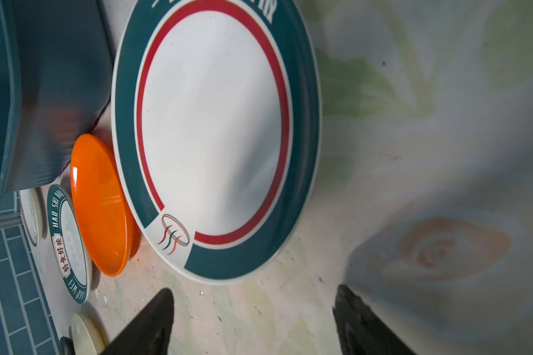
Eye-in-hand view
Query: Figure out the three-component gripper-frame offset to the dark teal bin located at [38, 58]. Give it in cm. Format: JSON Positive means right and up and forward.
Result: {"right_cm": -15.0, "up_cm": 9.2, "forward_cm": 11.1}
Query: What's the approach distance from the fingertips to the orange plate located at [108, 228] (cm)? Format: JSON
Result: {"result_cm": 14.1}
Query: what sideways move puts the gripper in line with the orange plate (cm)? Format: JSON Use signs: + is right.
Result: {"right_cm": -17.1}
